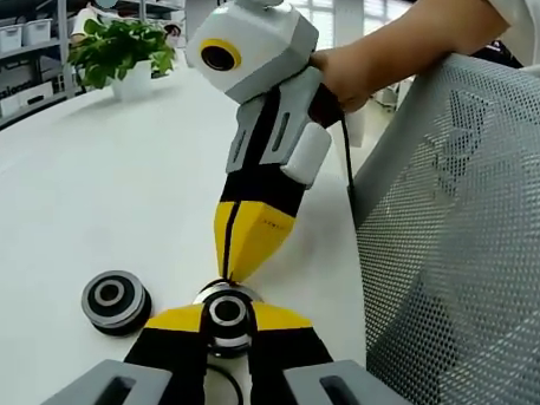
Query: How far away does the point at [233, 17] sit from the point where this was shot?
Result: Close to 11.2 cm.
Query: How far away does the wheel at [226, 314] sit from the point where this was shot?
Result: Close to 12.7 cm.
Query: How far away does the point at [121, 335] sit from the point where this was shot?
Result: Close to 11.4 cm.
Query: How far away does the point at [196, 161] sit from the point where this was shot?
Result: Close to 30.6 cm.
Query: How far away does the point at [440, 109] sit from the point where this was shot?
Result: Close to 18.3 cm.
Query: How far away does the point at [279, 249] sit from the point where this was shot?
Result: Close to 19.1 cm.
